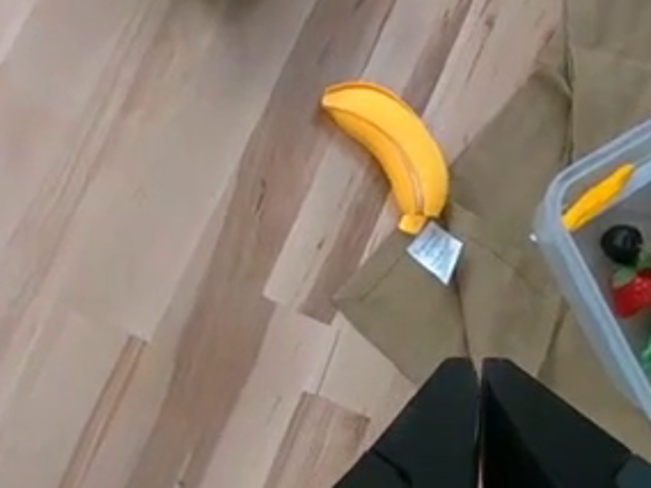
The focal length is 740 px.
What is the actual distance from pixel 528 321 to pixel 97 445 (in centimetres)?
25.4

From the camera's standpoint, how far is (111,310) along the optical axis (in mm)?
422

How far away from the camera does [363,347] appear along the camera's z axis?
439 mm

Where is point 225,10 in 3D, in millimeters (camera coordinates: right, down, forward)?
(-57, -138, 453)

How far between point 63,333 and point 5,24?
173 millimetres

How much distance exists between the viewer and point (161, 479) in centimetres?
41.3

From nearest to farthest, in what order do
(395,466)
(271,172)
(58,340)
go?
(395,466), (58,340), (271,172)

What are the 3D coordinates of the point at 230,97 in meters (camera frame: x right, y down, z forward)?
(-0.054, -0.085, 0.447)

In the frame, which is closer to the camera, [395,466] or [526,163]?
[395,466]

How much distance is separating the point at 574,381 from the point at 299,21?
281 mm

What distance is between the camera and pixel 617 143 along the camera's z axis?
402 mm

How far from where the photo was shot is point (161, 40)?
1.462 ft

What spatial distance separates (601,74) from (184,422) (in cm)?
34.3

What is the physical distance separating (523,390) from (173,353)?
352 millimetres

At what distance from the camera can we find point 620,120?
47.4cm

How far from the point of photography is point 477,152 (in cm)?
46.4

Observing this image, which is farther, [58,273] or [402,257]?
[402,257]

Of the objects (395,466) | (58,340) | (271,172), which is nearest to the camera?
(395,466)

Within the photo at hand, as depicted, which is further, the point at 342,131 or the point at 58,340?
the point at 342,131

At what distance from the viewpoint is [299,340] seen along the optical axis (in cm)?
43.4

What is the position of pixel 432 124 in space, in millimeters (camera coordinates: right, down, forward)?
(68, -75, 464)

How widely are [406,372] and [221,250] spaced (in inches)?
5.10

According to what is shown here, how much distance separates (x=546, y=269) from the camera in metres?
0.455
